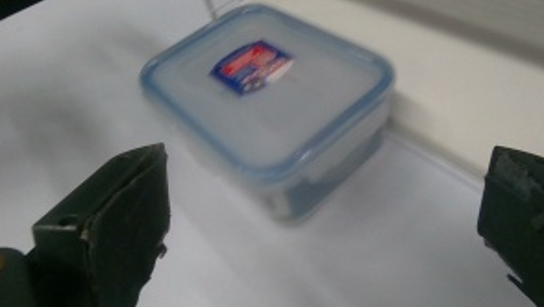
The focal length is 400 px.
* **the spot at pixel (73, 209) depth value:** 6.8 cm.
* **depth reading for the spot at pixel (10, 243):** 23.4 cm.
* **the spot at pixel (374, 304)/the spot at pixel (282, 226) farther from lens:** The spot at pixel (282, 226).
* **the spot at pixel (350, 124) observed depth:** 17.0 cm.
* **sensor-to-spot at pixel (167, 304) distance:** 18.8 cm.
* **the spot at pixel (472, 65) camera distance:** 22.4 cm.
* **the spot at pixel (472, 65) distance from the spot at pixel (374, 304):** 14.5 cm.
